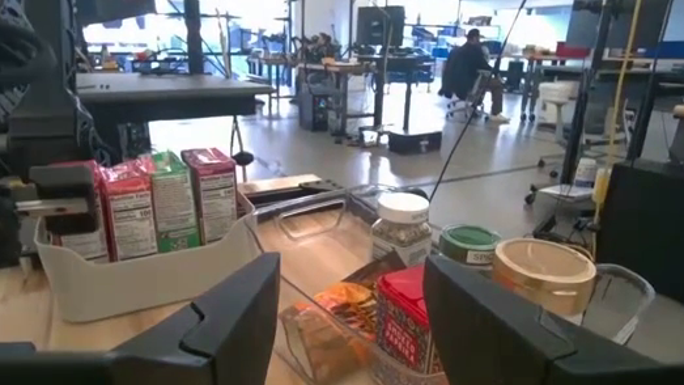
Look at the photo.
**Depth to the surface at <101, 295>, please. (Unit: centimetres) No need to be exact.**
36 centimetres

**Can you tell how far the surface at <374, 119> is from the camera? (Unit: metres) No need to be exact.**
4.46 metres

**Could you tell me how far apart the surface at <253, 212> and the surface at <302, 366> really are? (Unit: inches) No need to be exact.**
6 inches

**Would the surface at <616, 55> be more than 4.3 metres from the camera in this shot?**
No

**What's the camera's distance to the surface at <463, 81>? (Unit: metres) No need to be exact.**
4.50 metres

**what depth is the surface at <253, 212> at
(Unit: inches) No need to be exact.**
17 inches

